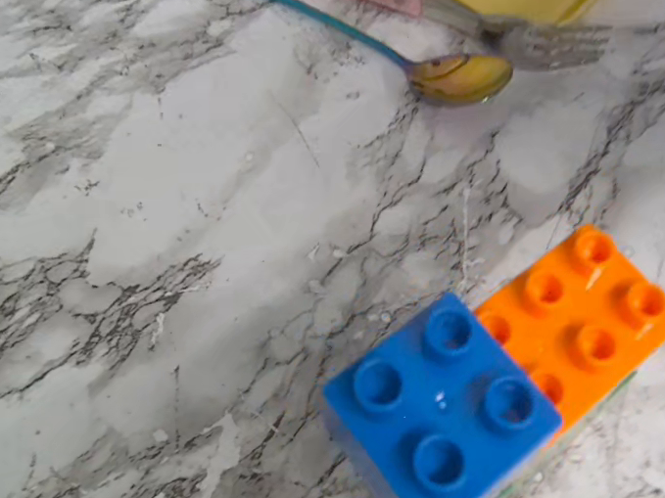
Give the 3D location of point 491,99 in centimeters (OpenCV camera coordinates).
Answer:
(8.1, -6.8, 32.9)

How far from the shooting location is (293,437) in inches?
9.71

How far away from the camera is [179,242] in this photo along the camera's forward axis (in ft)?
0.949

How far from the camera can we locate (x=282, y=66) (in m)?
0.338

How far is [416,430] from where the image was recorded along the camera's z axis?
0.103 meters

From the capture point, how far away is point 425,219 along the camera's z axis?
29.4 centimetres

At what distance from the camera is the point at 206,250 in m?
0.287

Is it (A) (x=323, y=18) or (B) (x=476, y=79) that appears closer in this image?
(B) (x=476, y=79)

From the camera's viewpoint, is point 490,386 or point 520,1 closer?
point 490,386

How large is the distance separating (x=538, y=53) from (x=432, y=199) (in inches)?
4.10

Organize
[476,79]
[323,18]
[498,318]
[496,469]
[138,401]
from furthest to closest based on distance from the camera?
[323,18], [476,79], [138,401], [498,318], [496,469]

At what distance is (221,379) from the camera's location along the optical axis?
0.849 ft

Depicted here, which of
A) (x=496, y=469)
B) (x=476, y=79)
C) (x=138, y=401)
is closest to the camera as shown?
(x=496, y=469)

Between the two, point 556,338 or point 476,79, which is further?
point 476,79

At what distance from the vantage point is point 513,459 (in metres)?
0.101

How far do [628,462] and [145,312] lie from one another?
19.9cm

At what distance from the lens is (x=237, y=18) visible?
354 mm

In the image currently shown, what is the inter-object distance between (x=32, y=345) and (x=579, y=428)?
217 millimetres

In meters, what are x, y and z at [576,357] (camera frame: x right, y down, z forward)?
(0.050, 0.021, 0.128)

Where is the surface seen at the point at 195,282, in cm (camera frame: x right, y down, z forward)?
(-5.5, 1.4, 27.9)

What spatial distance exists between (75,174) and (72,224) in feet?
0.081

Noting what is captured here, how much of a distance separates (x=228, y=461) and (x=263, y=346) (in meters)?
0.045

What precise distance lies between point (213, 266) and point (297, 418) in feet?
0.238
